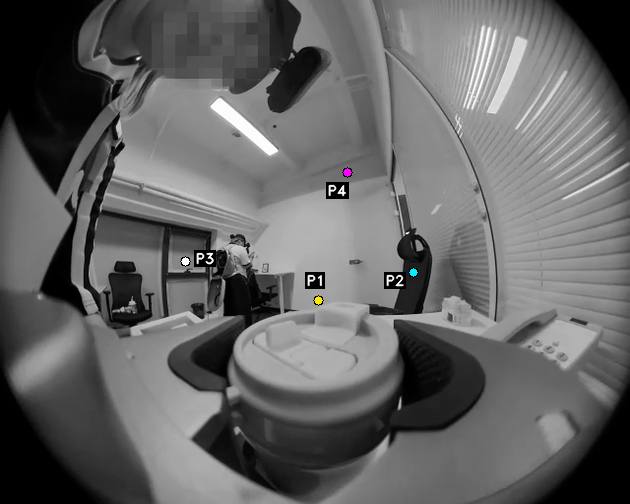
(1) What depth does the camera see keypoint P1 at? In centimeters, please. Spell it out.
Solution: two hundred seventy-two centimetres
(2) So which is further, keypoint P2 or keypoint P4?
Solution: keypoint P4
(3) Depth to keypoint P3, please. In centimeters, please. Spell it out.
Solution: two hundred thirty centimetres
